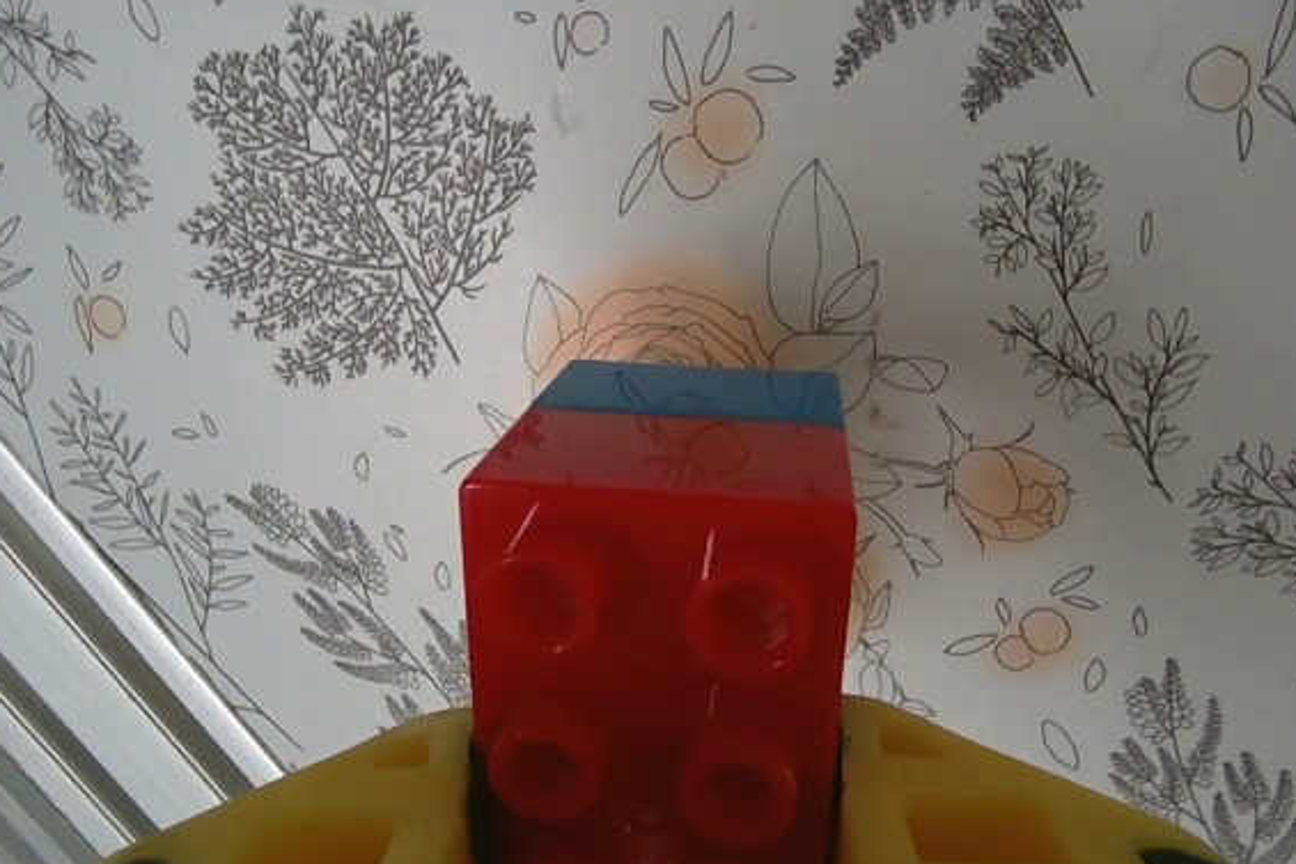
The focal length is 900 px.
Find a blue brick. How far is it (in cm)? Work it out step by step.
Location: (689, 393)
Opposite edges: (552, 382), (841, 400)
Size in the image = √((841 - 552)² + (400 - 382)²) = 290 px
Actual size ≈ 3.2 cm
Depth = focal length × actual size / size in the image = 900 × 3.2 / 290 = 9.9 cm
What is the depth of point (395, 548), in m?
0.165
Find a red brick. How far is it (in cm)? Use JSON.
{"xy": [657, 668], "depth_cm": 7.8}
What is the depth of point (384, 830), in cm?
6.8
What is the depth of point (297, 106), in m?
0.142
